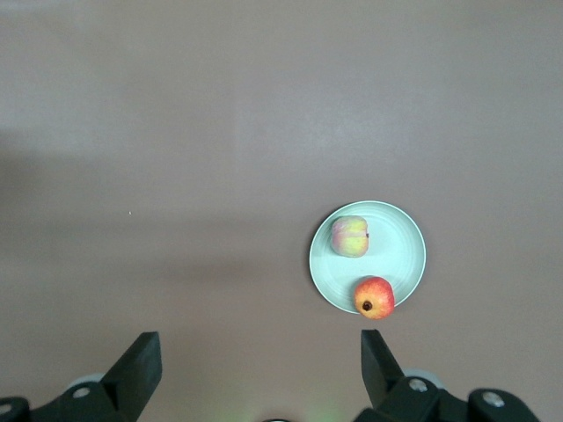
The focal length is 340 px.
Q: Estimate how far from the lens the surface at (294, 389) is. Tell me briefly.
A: Somewhere near 71.3 centimeters.
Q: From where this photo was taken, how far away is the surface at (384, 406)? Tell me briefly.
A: Roughly 9.4 centimeters.
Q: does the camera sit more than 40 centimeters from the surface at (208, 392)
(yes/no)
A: Yes
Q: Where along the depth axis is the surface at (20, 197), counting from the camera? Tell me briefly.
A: Around 65.9 centimeters.
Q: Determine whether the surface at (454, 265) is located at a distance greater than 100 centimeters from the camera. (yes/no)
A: No
